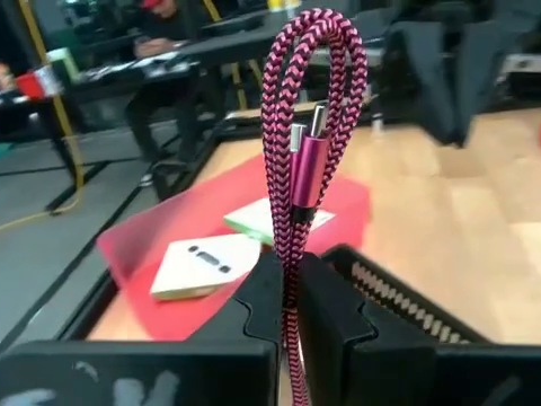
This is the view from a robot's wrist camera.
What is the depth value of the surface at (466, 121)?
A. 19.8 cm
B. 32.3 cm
A.

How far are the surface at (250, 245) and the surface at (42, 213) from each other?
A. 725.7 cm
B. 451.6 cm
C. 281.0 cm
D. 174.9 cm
C.

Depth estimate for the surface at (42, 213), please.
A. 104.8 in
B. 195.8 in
A.

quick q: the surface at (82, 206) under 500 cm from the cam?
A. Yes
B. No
A.

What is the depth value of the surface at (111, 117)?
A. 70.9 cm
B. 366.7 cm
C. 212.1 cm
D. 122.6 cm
B.

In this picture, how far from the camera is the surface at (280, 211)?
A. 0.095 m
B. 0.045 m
A.

